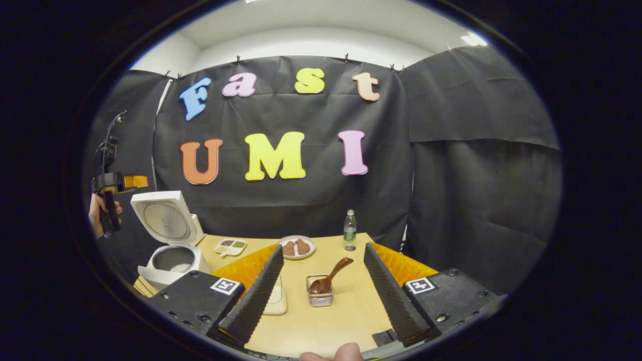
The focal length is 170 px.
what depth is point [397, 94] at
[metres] 0.963m
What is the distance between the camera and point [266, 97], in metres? 0.840m
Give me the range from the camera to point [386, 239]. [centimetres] 105.3cm
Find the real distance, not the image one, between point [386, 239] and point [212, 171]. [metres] 1.271m
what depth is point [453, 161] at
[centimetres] 64.9cm
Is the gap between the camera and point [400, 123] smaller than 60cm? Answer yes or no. no
